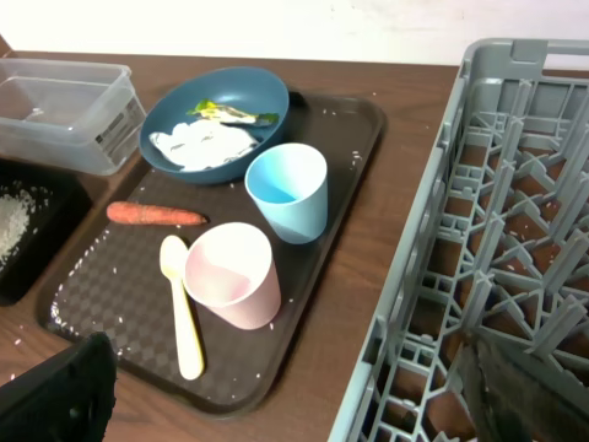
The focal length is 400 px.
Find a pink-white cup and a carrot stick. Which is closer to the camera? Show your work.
Pink-white cup: pixel (230, 278), depth: about 36.9 cm
Carrot stick: pixel (124, 213), depth: about 47.0 cm
Compare the depths: 36.9 < 47.0
Answer: pink-white cup
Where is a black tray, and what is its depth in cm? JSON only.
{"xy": [100, 300], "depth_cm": 43.3}
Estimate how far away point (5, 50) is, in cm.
92.1
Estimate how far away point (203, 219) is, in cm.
45.5
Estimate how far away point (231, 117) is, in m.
0.516
